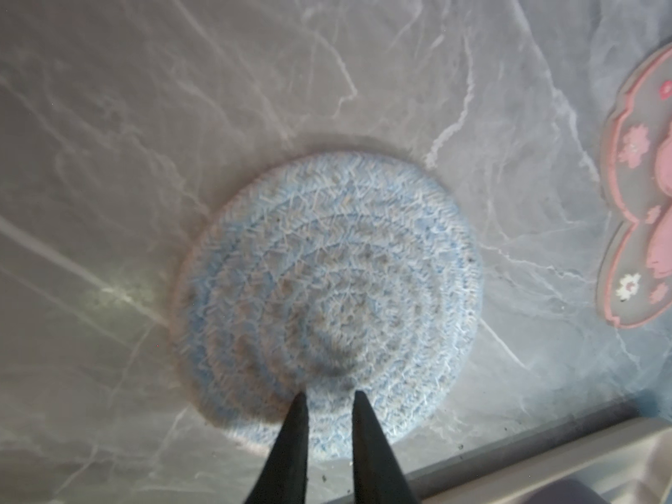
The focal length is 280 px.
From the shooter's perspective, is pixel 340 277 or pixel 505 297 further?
pixel 505 297

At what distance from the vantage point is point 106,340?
0.079 meters

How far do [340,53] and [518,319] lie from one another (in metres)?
0.121

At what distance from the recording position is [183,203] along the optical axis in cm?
7.4

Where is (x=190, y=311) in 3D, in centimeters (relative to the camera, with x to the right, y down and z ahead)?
(-4.2, 1.6, 8.0)

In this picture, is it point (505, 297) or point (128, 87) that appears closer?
point (128, 87)

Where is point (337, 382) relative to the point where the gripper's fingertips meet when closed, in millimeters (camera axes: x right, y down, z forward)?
(3, -7, 4)

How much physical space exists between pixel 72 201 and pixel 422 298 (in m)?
0.103

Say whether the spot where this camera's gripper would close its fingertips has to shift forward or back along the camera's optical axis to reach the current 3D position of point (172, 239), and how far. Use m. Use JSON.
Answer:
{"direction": "back", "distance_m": 0.019}

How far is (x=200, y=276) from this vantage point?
7.7 cm

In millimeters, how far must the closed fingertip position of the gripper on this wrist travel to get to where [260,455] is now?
35

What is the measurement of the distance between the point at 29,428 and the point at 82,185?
0.068 metres

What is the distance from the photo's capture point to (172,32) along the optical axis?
0.209 ft

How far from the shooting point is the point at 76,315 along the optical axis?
75 millimetres

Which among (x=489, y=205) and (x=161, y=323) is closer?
(x=161, y=323)

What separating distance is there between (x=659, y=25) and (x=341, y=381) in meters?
0.165

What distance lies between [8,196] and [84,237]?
0.016 m

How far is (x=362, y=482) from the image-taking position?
0.074 m

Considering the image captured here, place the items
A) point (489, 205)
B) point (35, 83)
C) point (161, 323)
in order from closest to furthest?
point (35, 83) → point (161, 323) → point (489, 205)

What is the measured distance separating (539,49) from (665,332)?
0.174 metres

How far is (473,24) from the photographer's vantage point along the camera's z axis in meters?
0.083

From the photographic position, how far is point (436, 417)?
0.128 meters

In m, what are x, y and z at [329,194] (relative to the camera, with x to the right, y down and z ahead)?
(-0.002, -0.015, 0.080)

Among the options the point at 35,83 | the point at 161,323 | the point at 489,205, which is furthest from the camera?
the point at 489,205

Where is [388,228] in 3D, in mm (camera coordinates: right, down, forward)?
(16, -7, 88)

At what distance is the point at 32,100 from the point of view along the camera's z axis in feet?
0.197

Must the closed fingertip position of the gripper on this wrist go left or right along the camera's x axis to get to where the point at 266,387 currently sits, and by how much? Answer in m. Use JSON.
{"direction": "left", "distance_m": 0.020}
